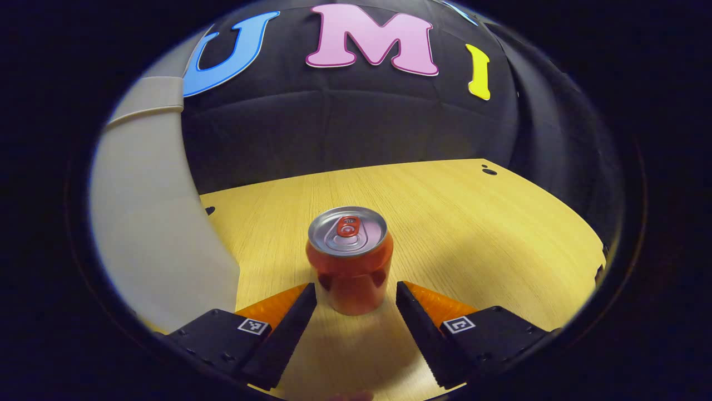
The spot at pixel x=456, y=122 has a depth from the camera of 0.442 m.
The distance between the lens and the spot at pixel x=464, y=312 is 0.075 m.
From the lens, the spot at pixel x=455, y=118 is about 0.433 m away.
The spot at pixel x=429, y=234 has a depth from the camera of 0.258 m.
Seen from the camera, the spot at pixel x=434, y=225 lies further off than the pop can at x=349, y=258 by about 0.171 m.
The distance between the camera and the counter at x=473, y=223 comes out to 0.269 m.
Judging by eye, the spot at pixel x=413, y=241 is 0.248 m from the camera.
